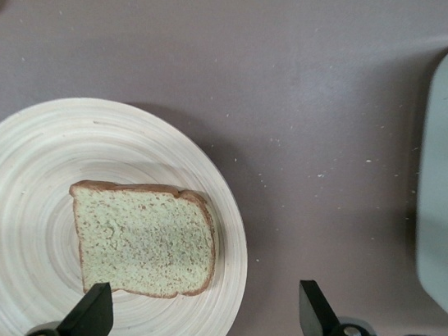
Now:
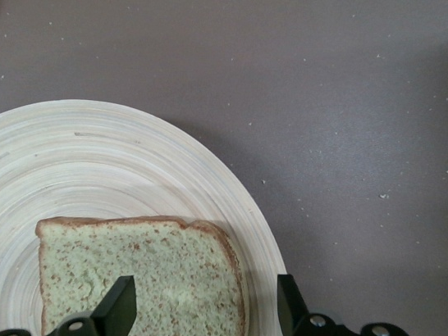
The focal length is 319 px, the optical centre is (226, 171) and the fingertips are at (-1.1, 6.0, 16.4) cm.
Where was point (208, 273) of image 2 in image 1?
[192, 227]
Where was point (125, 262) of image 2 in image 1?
[136, 217]
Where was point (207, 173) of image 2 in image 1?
[193, 159]
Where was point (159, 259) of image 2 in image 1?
[159, 216]
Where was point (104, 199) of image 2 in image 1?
[117, 169]
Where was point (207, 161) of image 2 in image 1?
[193, 152]
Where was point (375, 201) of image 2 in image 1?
[314, 178]
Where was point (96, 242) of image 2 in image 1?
[114, 202]
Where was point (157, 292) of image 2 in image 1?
[158, 236]
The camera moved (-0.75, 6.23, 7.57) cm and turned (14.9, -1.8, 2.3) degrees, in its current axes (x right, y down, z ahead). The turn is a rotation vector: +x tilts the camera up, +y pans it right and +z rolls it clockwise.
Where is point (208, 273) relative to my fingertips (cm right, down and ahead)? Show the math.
In image 1: (192, 227)
Lens distortion: small
With the camera's turn undone = (192, 227) rotated by (-14.9, 1.8, -2.3) degrees = (204, 320)
Shift in y = 320 - 273 = 47 px
Pixels from centre = 320 - 171 = 149 px
Depth = (focal length * move down - pixels from centre * move ahead) / shift = (319 * 6.23 - 149 * 7.57) / 47 = (1987.37 - 1127.93) / 47 = 859.44 / 47 = 18.3 cm
Right of the camera = (x - centre x) * depth / focal length = (208 - 226) * 18.3 / 319 = -1.0 cm
Down from the camera = (y - centre y) * depth / focal length = (273 - 171) * 18.3 / 319 = 5.9 cm
From the fingertips = (right, down, depth) - fingertips = (-1.0, 5.9, 18.3) - (-1.1, 6.0, 16.4) = (0.1, -0.1, 1.9) cm
Would the fingertips close on that exact spot? no
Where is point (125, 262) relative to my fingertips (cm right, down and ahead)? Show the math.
In image 1: (136, 217)
Lens distortion: small
With the camera's turn undone = (136, 217) rotated by (-14.9, 1.8, -2.3) degrees = (144, 310)
Shift in y = 310 - 262 = 48 px
Pixels from centre = 310 - 171 = 139 px
Depth = (focal length * move down - pixels from centre * move ahead) / shift = (319 * 6.23 - 139 * 7.57) / 48 = (1987.37 - 1052.23) / 48 = 935.14 / 48 = 19.5 cm
Right of the camera = (x - centre x) * depth / focal length = (125 - 226) * 19.5 / 319 = -6.2 cm
Down from the camera = (y - centre y) * depth / focal length = (262 - 171) * 19.5 / 319 = 5.6 cm
From the fingertips = (right, down, depth) - fingertips = (-6.2, 5.6, 19.5) - (-1.1, 6.0, 16.4) = (-5.1, -0.4, 3.1) cm
Would the fingertips close on that exact spot? no
